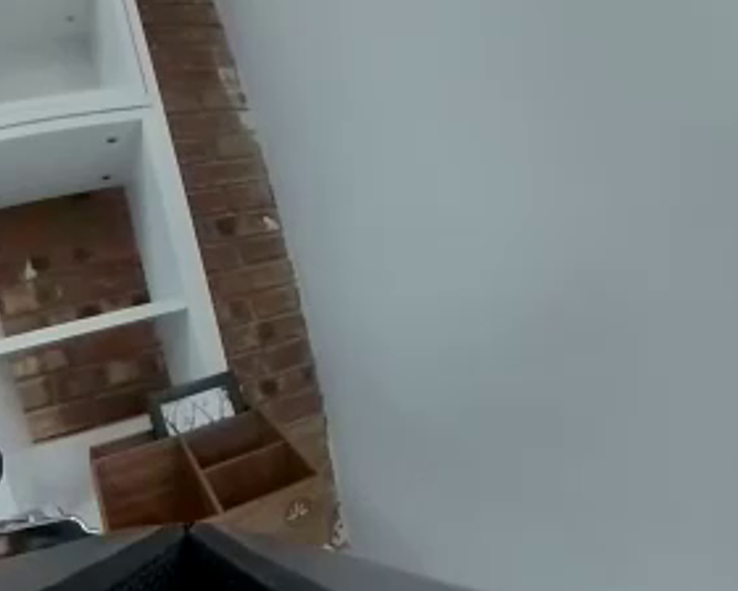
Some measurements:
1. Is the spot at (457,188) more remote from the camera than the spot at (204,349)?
Yep.
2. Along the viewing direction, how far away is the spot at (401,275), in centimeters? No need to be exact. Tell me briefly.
Estimated at 66 centimetres.
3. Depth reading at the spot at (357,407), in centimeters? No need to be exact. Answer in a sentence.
The depth is 82 centimetres.
